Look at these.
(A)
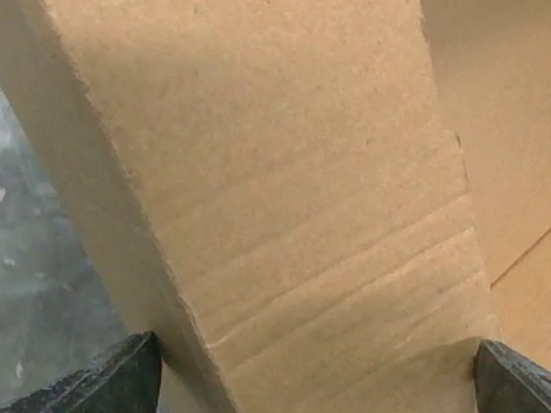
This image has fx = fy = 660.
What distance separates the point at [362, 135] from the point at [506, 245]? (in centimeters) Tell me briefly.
18.5 cm or so.

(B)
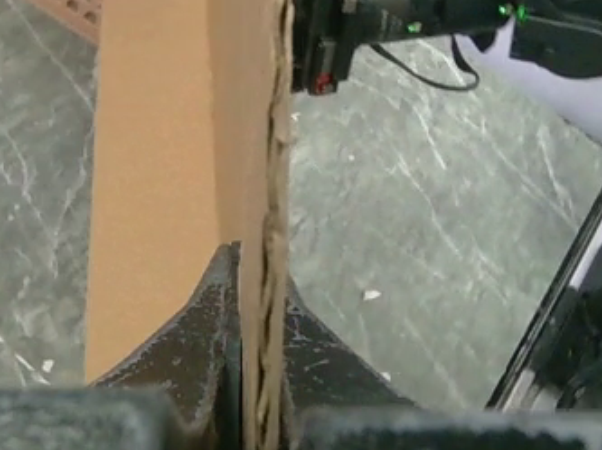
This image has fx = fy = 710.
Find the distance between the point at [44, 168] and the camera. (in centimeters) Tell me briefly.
The depth is 55.0 cm.

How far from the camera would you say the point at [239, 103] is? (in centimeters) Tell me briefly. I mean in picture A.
11.0 cm or so.

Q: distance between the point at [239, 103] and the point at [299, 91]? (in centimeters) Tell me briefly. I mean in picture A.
About 1.1 cm, straight-line.

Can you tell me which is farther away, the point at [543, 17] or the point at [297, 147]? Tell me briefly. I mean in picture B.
It would be the point at [297, 147].

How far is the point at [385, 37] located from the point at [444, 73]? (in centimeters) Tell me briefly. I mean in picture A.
Straight line: 13.6 cm.

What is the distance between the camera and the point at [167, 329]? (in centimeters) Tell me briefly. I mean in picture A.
The camera is 13.1 cm from the point at [167, 329].

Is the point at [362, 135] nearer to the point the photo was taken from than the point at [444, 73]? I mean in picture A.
yes

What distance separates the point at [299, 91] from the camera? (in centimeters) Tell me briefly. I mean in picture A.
I'd estimate 11.5 cm.

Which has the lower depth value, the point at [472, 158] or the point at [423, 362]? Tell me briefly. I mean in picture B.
The point at [423, 362].

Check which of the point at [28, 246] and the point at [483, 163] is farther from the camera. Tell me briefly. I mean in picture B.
The point at [483, 163] sits farther back.

